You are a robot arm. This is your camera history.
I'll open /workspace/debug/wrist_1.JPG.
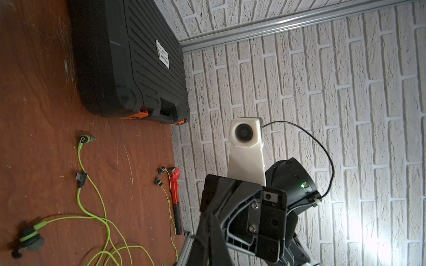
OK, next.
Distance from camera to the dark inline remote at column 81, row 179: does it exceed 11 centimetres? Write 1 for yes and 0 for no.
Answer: 1
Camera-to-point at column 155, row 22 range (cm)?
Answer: 34
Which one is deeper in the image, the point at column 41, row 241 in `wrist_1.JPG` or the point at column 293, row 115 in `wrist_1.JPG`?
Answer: point at column 293, row 115 in `wrist_1.JPG`
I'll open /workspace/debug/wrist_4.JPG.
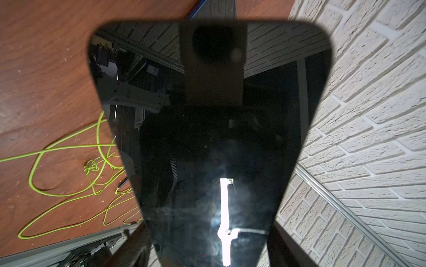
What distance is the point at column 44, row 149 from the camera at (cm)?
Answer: 16
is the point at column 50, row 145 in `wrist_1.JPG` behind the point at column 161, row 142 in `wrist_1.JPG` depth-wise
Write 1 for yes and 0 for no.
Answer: 0
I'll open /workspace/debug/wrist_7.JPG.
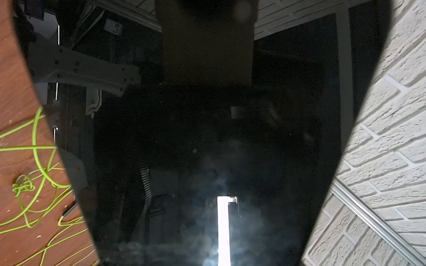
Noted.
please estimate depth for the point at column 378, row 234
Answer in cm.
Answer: 81
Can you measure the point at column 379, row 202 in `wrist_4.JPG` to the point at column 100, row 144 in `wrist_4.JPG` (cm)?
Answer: 94
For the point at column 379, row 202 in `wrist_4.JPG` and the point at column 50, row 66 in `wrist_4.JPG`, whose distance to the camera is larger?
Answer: point at column 379, row 202 in `wrist_4.JPG`
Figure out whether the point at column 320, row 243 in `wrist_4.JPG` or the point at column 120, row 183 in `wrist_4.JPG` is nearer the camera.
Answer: point at column 120, row 183 in `wrist_4.JPG`
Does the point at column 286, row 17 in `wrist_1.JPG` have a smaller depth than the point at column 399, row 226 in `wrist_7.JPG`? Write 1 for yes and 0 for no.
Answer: 1
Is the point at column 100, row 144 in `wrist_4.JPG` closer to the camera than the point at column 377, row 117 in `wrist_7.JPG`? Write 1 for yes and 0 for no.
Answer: 1
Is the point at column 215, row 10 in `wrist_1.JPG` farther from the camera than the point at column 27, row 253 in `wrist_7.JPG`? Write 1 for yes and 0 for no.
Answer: 1
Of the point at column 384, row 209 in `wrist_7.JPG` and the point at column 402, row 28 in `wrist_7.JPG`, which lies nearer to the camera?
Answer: point at column 402, row 28 in `wrist_7.JPG`
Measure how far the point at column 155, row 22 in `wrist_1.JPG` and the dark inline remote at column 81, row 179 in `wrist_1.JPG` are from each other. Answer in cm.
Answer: 33
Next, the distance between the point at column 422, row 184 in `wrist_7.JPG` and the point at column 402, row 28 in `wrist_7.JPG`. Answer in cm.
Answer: 40
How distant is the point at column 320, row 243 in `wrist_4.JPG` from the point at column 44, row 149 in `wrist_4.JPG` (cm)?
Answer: 99
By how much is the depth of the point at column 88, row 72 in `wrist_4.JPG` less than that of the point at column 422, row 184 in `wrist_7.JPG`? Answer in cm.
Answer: 44
